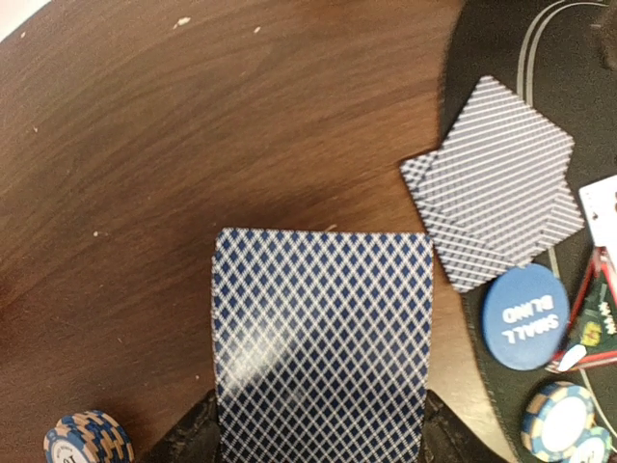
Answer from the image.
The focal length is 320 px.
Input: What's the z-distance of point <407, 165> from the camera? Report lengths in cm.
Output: about 13.7 cm
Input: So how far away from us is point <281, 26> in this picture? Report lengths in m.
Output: about 0.159 m
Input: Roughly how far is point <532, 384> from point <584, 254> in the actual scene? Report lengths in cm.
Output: about 7.1 cm
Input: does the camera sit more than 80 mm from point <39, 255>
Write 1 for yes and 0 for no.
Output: 1
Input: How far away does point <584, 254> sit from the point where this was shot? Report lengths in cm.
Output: about 12.7 cm
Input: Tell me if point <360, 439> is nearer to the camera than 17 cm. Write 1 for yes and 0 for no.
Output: 1
